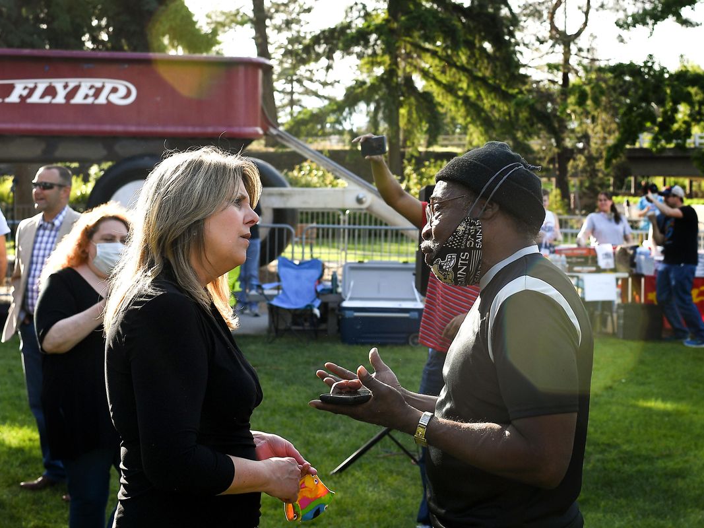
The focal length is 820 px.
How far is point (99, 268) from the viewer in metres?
3.75

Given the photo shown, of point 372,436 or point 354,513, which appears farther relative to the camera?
point 372,436

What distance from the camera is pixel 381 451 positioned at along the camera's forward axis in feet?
20.7

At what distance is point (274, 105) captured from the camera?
15.6 meters

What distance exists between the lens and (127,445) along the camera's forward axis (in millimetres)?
2243

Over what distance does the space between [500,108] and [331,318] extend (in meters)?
17.5

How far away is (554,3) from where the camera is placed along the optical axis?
32.0 metres

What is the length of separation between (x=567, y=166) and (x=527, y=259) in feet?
109

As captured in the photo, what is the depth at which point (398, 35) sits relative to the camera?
2518 cm

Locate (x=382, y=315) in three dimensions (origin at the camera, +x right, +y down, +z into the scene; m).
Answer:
(0.39, 0.66, 10.55)

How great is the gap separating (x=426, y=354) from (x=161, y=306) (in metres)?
8.05

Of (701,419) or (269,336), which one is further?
(269,336)

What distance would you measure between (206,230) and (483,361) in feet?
2.79

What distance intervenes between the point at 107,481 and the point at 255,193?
191 cm

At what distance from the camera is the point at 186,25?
22.7m

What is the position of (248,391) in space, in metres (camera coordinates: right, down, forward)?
(-0.29, 0.36, 2.29)

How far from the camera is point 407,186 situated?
88.9ft

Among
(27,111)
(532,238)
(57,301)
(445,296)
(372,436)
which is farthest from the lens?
(27,111)

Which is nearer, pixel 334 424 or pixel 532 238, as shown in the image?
pixel 532 238

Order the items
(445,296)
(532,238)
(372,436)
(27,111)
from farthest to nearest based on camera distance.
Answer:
1. (27,111)
2. (372,436)
3. (445,296)
4. (532,238)

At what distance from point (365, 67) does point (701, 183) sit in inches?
1624

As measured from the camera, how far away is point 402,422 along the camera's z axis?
7.37 feet

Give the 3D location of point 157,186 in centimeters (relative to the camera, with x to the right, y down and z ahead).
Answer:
(-56, -22, 235)
